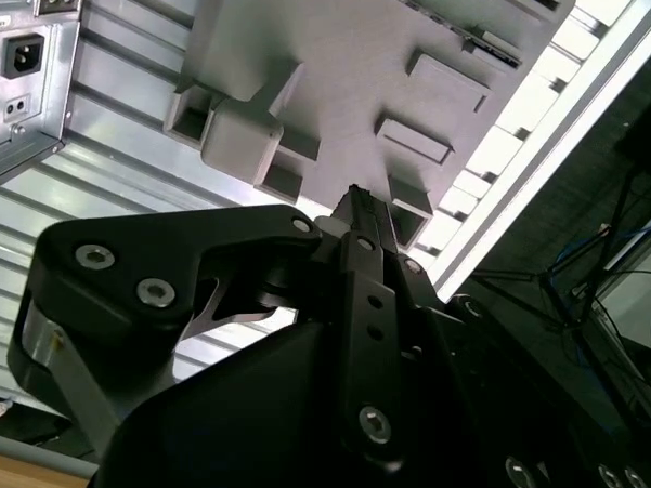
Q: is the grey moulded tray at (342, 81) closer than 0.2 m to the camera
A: no
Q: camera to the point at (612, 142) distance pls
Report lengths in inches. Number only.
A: 45.1
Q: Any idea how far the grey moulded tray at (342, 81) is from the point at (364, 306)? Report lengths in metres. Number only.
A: 0.243
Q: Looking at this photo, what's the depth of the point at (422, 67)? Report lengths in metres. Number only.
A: 0.280
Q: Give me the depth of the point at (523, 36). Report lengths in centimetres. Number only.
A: 27.7
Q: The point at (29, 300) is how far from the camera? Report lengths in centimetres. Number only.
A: 7.7
